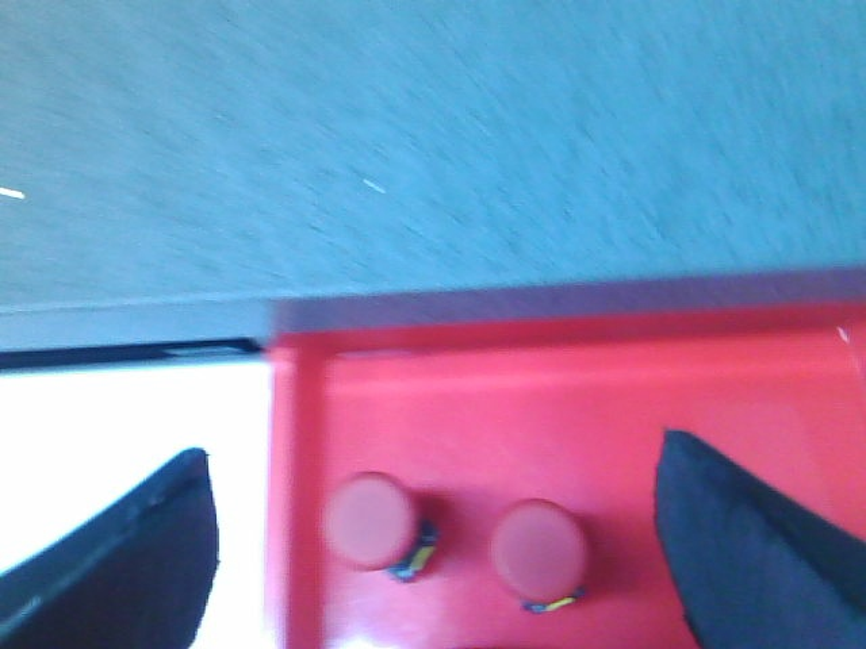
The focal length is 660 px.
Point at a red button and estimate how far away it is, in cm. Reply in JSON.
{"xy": [539, 548], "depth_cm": 25.5}
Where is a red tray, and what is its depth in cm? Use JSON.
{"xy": [485, 415], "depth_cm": 35.3}
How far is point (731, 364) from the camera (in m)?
0.352
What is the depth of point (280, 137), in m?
0.319
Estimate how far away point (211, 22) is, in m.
0.350
